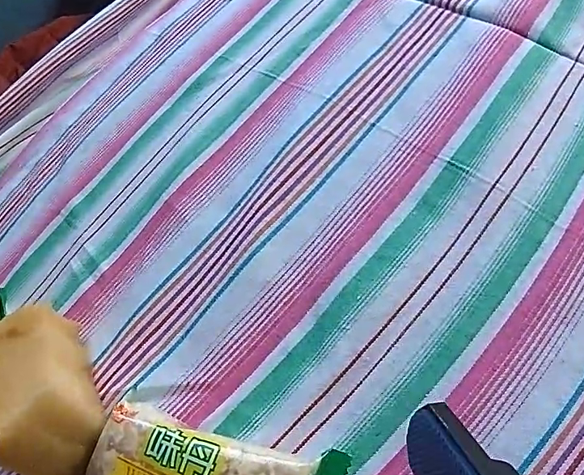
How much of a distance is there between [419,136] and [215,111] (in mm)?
128

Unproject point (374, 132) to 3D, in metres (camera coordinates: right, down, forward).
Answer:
(0.043, -0.052, 0.245)

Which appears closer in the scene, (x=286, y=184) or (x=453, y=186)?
(x=453, y=186)

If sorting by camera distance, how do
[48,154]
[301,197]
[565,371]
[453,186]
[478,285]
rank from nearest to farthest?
[565,371] < [478,285] < [453,186] < [301,197] < [48,154]

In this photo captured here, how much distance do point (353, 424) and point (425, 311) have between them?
5.2 cm

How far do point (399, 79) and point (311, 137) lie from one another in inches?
2.36

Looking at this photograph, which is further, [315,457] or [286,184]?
[286,184]

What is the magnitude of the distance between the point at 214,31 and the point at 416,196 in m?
0.212

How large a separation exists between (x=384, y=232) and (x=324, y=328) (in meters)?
0.049

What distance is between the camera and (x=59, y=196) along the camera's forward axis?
0.313 metres

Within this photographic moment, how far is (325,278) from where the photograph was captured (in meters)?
0.213

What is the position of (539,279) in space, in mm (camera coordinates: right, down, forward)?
(98, 15, 178)

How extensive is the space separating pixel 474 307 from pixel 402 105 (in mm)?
114

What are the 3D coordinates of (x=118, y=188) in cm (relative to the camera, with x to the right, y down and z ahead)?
(-10.7, -3.1, 29.5)

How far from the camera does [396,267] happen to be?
0.667 ft

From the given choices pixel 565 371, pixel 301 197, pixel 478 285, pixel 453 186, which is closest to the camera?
pixel 565 371

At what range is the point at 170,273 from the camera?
0.246 m

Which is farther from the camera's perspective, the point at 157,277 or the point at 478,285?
the point at 157,277

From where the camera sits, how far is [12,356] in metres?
0.202

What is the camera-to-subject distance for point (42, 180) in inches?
12.97

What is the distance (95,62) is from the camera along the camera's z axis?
39.8 cm

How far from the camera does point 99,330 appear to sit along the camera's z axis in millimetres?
245

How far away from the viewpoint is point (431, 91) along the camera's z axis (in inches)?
9.61
